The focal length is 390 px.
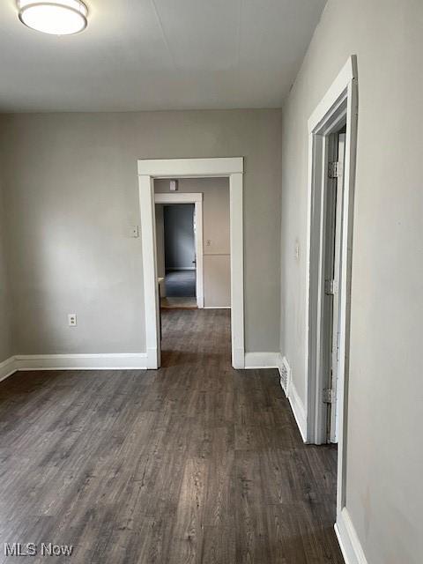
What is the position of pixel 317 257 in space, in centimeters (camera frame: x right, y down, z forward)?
(66, -15, 241)

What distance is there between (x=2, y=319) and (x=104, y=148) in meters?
1.98

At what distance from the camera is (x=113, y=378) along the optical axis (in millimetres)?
3797

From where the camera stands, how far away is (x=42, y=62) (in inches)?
100

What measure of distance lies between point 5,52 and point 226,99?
5.61ft

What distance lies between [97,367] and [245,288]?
5.76ft

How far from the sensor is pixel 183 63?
2.61m

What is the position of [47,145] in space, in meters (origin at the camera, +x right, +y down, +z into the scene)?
(-1.60, -1.32, 3.75)

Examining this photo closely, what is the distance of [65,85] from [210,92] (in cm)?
113

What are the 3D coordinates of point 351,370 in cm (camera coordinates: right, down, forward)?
(57, 36, 158)

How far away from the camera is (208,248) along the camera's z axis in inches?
266

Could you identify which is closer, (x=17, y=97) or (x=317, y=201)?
(x=317, y=201)

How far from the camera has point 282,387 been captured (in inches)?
136

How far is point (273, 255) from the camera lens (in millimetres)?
3846

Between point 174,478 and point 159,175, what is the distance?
268cm

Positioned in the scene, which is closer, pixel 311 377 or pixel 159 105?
pixel 311 377

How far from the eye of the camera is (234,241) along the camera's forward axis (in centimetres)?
380

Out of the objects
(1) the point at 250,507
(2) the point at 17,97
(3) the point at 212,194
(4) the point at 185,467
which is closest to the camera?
(1) the point at 250,507

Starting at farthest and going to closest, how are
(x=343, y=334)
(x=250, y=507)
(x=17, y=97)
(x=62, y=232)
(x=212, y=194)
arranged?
(x=212, y=194), (x=62, y=232), (x=17, y=97), (x=250, y=507), (x=343, y=334)

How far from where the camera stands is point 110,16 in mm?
2004

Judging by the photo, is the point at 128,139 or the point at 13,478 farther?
the point at 128,139

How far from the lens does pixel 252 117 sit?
12.0 feet

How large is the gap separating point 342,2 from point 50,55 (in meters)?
1.78
